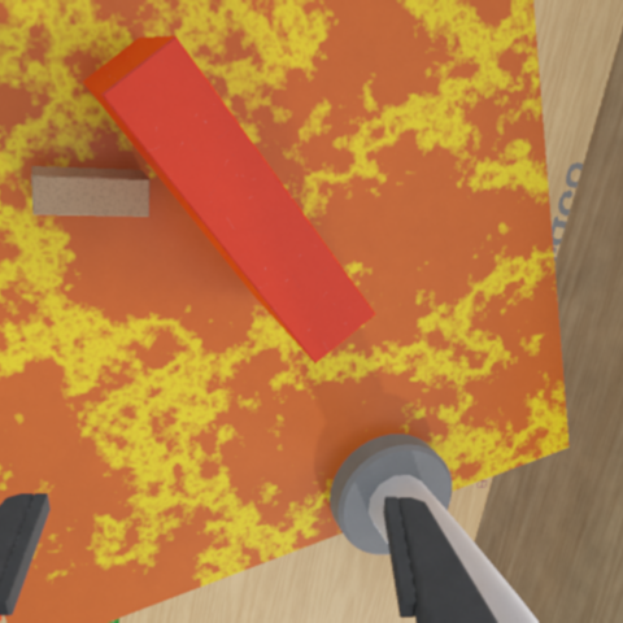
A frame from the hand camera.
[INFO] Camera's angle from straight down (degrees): 26
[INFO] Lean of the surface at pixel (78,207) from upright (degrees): 89
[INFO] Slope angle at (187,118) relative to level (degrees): 0
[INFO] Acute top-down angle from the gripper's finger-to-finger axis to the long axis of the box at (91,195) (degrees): 3
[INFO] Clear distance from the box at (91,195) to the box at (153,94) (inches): 0.2
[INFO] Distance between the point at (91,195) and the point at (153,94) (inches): 4.2
